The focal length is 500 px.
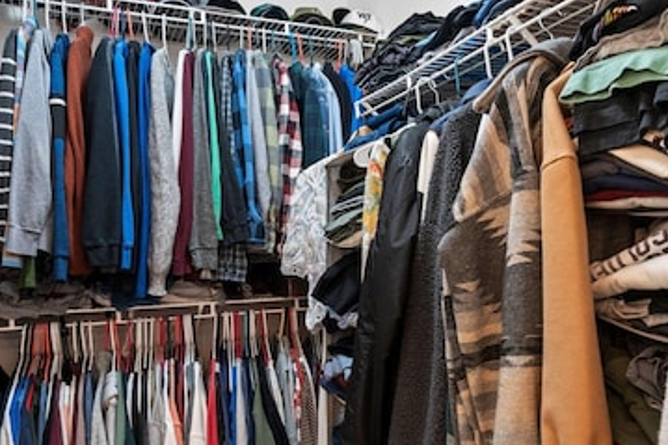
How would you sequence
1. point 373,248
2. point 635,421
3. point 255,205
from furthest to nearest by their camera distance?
point 255,205 > point 373,248 > point 635,421

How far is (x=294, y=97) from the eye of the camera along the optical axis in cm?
190

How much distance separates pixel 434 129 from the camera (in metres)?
1.06

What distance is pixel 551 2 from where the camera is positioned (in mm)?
1094

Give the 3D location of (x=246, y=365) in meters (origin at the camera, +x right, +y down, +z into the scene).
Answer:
(-0.32, 0.52, 1.71)

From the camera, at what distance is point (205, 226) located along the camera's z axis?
1.58 meters

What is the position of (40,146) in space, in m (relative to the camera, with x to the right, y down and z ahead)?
(-0.85, -0.21, 1.38)

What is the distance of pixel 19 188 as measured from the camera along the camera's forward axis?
1324 mm

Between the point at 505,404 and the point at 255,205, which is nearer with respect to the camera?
the point at 505,404

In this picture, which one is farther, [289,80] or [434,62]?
[289,80]

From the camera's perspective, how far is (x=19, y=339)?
1.64m

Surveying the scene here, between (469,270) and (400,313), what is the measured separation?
0.21m

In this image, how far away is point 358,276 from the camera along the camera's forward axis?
1.34m

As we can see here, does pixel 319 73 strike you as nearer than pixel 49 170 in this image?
No

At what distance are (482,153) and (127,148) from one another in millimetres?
1115

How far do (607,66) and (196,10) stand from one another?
1522 mm

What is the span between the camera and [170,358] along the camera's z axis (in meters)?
1.68

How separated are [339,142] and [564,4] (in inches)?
39.6

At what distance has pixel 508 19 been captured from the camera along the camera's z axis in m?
1.14

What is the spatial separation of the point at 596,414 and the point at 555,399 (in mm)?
48

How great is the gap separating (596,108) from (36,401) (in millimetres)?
1594

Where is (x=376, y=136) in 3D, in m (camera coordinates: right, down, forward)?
(0.11, -0.23, 1.49)

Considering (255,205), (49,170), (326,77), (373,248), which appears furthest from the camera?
(326,77)
